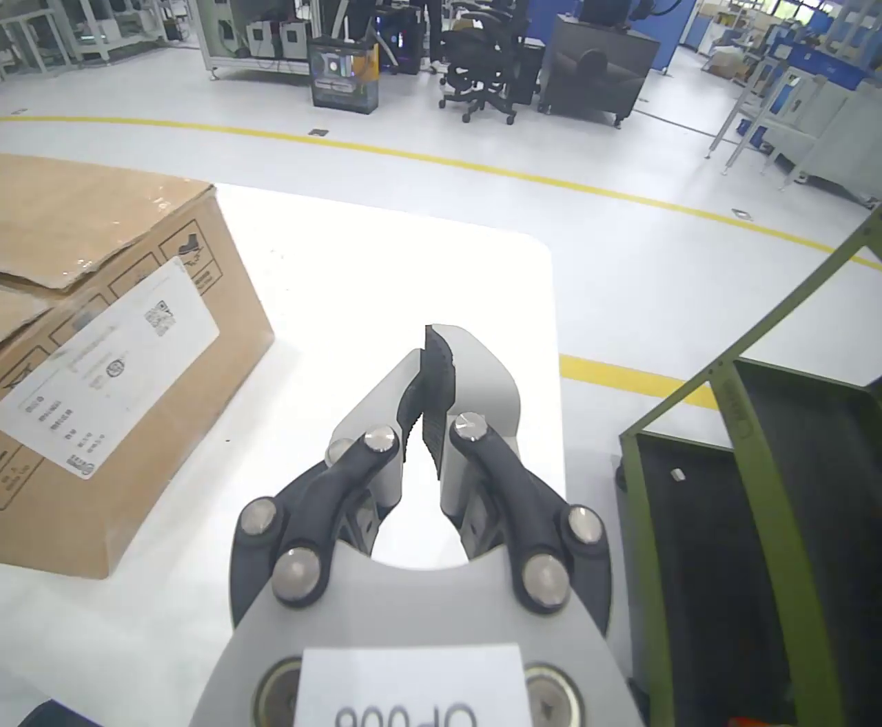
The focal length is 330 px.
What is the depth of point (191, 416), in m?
0.264
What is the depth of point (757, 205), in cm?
221.9
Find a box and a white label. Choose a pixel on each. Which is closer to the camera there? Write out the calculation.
Box: at (133, 319), depth ~ 19.6 cm
White label: at (80, 402), depth ~ 17.5 cm
Compare the depths: 17.5 < 19.6
Answer: white label
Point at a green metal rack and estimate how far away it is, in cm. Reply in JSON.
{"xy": [742, 642], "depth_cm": 59.2}
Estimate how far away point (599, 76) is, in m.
2.519
